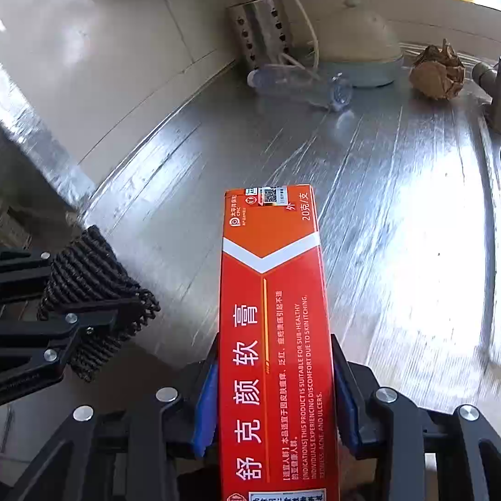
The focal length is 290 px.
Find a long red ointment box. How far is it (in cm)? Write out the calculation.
Position in the image: (276, 335)
Endpoints: (218, 356), (332, 350)
Size in the image = √((332 − 218)² + (356 − 350)²) = 114 px
Actual size ≈ 4.0 cm
Distance = focal length × actual size / size in the image = 290 × 4.0 / 114 = 10.2 cm
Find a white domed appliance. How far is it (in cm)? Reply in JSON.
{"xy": [359, 45], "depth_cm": 30.3}
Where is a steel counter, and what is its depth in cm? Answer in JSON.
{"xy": [391, 174], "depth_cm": 27.3}
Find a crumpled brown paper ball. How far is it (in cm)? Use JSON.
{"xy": [437, 75], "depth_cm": 26.8}
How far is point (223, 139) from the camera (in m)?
0.371
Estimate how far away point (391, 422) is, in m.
0.064
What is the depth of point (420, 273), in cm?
21.2
